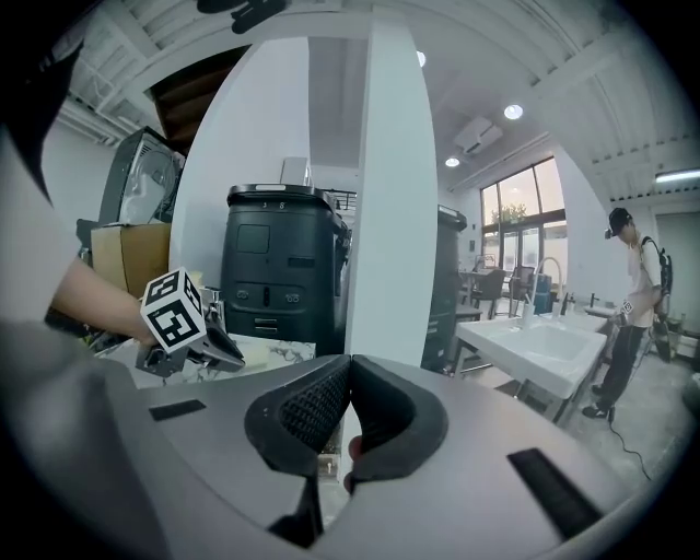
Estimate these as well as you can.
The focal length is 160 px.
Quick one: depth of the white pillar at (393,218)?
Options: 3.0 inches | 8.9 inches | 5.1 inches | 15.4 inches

15.4 inches

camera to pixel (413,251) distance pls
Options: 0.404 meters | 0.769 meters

0.404 meters

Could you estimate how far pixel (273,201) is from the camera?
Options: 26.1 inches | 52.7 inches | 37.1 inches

26.1 inches

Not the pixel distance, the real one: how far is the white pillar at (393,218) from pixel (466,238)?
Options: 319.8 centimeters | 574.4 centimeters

574.4 centimeters

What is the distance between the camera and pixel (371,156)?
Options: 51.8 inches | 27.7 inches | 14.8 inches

14.8 inches

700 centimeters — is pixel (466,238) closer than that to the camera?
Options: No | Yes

Yes

